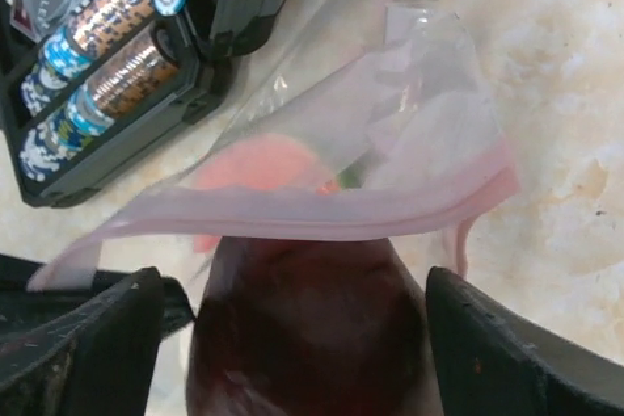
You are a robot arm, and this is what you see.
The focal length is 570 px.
distance gripper fingertips→the dark red apple? Roughly is fine.
about 0.03 m
